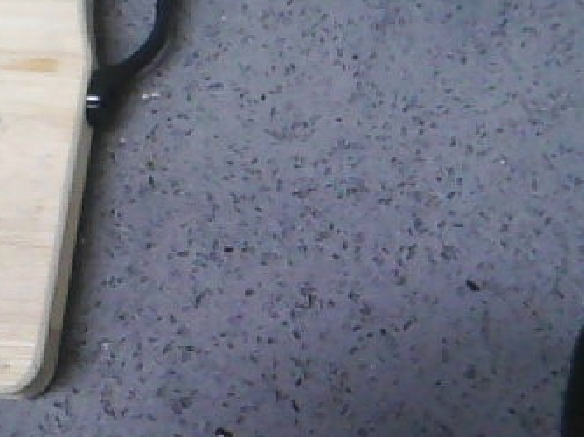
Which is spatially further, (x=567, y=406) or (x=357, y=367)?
(x=357, y=367)

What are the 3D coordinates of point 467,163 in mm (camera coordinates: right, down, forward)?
(54, -17, 264)

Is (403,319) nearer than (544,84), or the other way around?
(403,319)

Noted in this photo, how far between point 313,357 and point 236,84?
0.292 ft

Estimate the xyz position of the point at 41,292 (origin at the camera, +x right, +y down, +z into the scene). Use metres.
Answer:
(-0.067, 0.020, 0.230)

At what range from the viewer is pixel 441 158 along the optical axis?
0.264 m

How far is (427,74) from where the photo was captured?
0.896 ft

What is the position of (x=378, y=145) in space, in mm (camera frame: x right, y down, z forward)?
(27, -23, 265)

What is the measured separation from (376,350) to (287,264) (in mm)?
35

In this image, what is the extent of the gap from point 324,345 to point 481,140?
0.080 m

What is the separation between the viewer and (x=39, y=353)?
0.226 metres

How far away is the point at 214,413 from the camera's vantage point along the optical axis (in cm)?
24.0

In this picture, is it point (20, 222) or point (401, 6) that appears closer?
point (20, 222)

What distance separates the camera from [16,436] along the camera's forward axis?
0.237 metres

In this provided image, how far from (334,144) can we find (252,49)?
1.67 inches

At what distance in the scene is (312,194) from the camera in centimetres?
26.0

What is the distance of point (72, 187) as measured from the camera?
244 mm

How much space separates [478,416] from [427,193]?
0.214ft

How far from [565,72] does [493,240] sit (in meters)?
0.062

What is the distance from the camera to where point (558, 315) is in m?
0.250

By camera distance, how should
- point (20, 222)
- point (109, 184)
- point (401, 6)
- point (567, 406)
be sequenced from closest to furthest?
point (567, 406) → point (20, 222) → point (109, 184) → point (401, 6)

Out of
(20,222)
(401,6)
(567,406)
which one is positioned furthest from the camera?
(401,6)

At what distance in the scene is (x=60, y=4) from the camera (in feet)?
0.853
